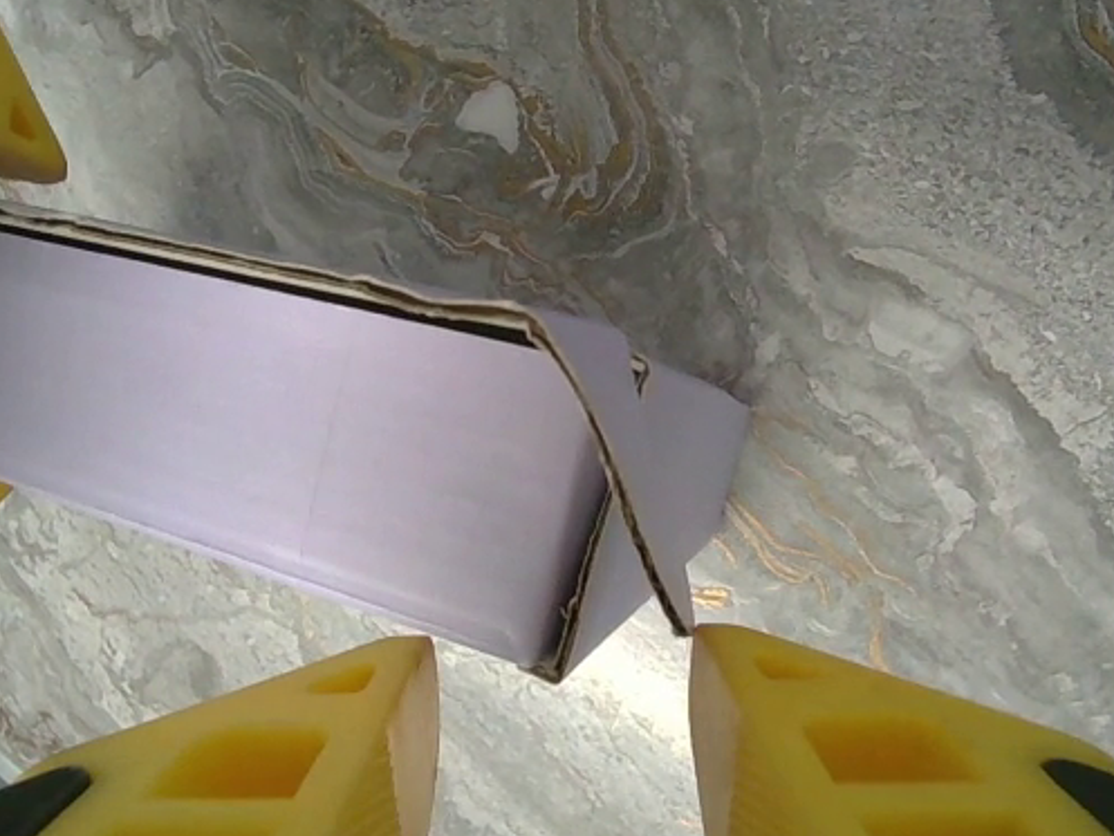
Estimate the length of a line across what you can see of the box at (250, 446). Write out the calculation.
Real size ≈ 4.1 cm
Endpoints: (220, 557), (300, 268)
Size in the image = √((300 − 220)² + (557 − 268)²) = 300 px
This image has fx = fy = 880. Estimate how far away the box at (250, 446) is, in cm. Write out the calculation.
Depth = focal length × real size / size in the image = 880 × 4.1 / 300 = 12.0 cm
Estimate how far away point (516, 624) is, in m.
0.108
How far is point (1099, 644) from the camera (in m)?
0.213
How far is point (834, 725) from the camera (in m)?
0.071
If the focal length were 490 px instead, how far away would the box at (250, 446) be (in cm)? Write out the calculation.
Depth = focal length × real size / size in the image = 490 × 4.1 / 300 = 6.7 cm
